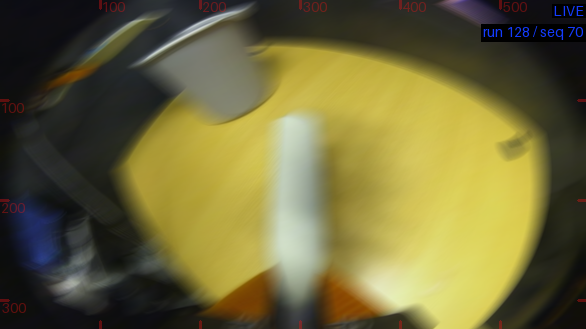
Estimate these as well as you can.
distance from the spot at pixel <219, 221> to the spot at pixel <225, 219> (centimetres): 1.2
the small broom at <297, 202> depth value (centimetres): 10.3
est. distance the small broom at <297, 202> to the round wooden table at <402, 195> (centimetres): 18.9
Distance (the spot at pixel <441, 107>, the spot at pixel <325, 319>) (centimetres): 39.0
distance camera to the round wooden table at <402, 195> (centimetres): 22.4
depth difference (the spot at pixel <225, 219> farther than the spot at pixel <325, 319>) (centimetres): 21.1
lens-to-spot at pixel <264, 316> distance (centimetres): 6.5
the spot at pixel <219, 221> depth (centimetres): 27.4
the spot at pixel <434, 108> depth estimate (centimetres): 26.7
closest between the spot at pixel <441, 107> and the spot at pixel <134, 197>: spot at pixel <441, 107>
